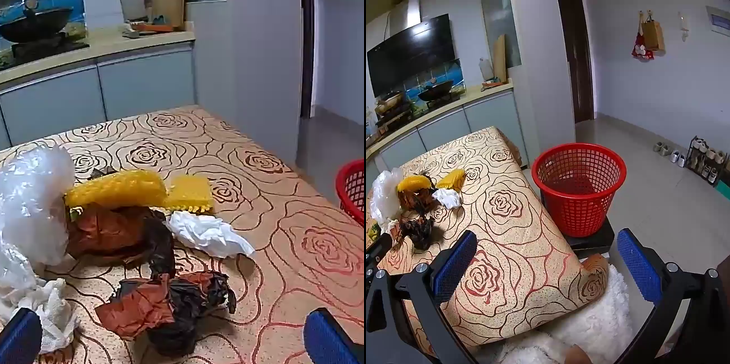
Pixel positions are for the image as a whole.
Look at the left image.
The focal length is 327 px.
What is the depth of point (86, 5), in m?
1.325
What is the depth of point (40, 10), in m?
0.988
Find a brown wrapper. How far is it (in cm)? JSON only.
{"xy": [118, 230], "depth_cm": 27.2}
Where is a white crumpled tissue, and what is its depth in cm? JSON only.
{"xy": [207, 234], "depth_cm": 28.7}
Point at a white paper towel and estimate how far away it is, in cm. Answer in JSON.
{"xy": [54, 316], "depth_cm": 21.5}
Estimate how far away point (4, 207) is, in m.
0.215
